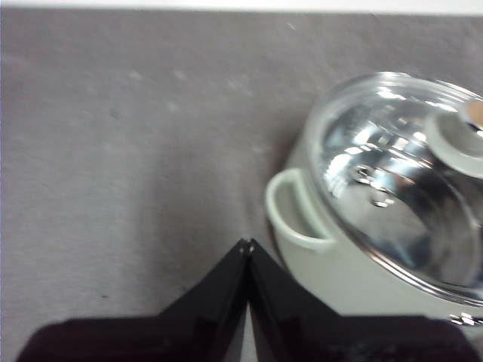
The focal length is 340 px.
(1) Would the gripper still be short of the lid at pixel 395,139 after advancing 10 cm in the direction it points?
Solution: Yes
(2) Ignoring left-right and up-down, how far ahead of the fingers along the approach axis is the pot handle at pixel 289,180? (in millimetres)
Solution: 159 mm
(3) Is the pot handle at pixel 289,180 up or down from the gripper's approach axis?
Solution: Down
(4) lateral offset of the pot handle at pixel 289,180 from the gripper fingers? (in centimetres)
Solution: Right 3.6 cm
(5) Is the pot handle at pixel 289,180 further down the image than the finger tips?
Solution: No
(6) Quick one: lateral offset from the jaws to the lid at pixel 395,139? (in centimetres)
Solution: Right 16.7 cm
